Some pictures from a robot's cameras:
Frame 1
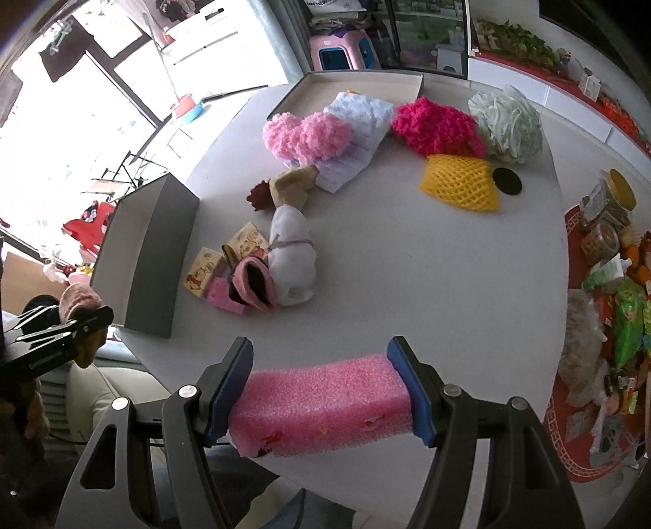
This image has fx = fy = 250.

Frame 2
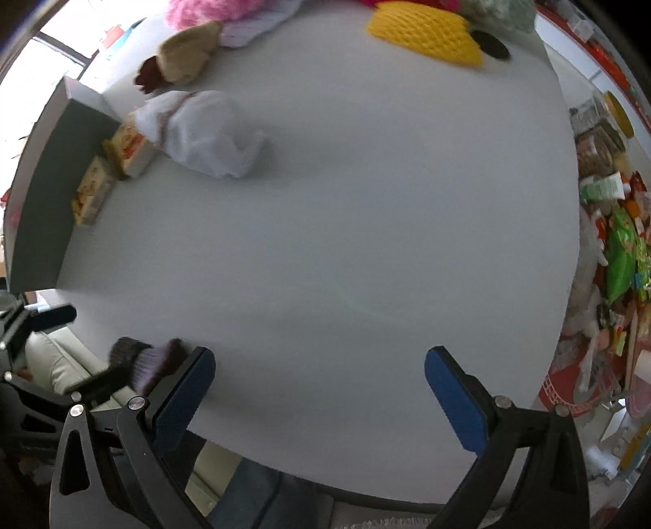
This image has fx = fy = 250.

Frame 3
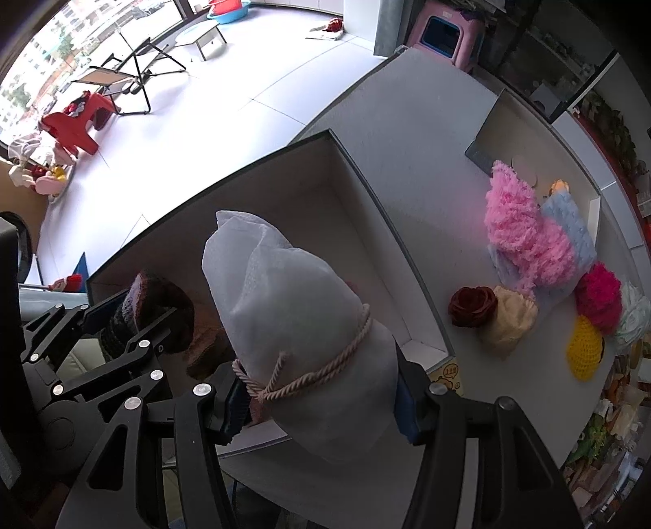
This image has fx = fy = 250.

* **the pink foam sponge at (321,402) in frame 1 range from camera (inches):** 3.3
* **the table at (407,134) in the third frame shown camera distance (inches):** 11.0
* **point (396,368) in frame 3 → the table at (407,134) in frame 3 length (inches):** 12.1
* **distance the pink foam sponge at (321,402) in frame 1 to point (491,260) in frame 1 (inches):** 11.1
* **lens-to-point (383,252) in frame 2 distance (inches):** 6.3
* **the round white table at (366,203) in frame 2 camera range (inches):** 6.3
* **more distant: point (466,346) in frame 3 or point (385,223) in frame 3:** point (466,346) in frame 3
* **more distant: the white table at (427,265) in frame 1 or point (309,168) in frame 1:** point (309,168) in frame 1
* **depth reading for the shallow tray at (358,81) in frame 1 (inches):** 17.3
